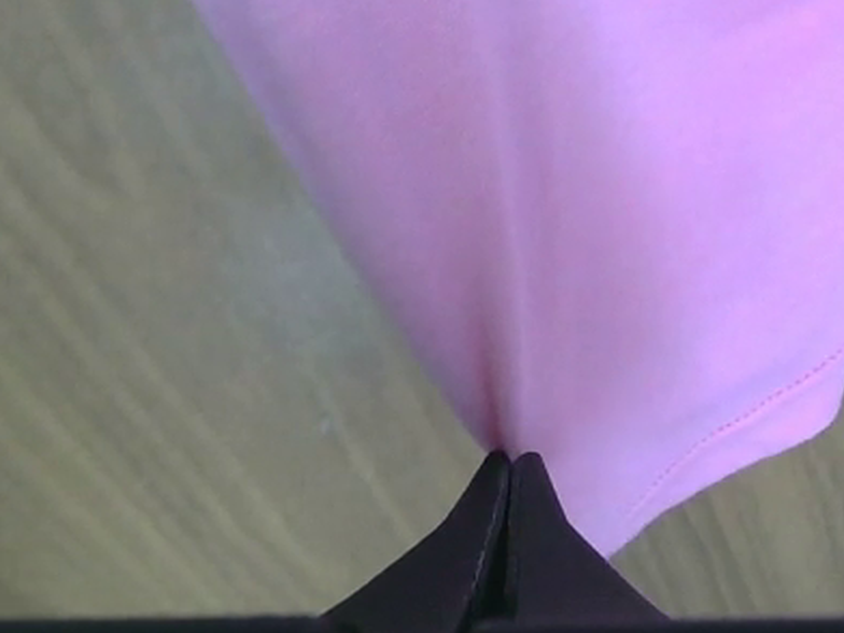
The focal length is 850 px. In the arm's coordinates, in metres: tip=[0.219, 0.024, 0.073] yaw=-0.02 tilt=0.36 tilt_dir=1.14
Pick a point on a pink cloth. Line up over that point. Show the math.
Pink cloth: pixel (599, 93)
Spot straight below the gripper: (486, 324)
Offset right in the image ~ 0.023 m
Offset up in the image ~ 0.052 m
Image right, in the arm's axes = (cos(yaw), sin(yaw)) = (cos(-0.02), sin(-0.02)) = (1.000, -0.020)
Image up, in the arm's axes = (-sin(yaw), cos(yaw)) = (0.020, 1.000)
Move = offset right * image right + offset up * image up = 0.023 * (1.000, -0.020) + 0.052 * (0.020, 1.000) = (0.024, 0.052) m
New position = tip + move = (0.219, 0.024) + (0.024, 0.052) = (0.243, 0.076) m
Distance to move = sqrt(0.024**2 + 0.052**2) = 0.057 m
Already lined up (within 0.02 m)? 0.057 >= 0.02, so no
